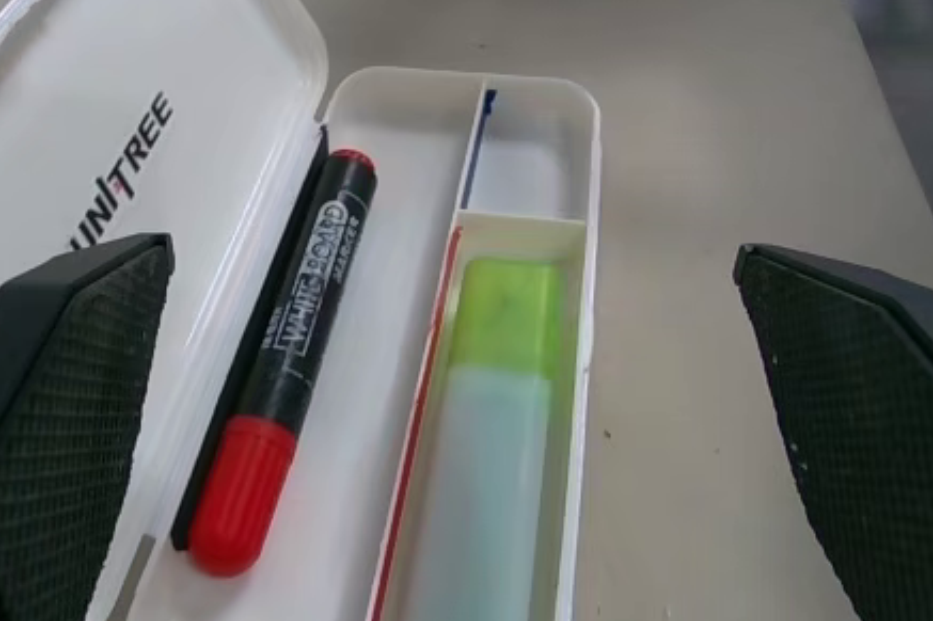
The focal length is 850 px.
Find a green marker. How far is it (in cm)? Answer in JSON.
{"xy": [466, 615], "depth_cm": 17.3}
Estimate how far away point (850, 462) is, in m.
0.078
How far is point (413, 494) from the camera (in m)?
0.192
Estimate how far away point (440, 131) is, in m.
0.272
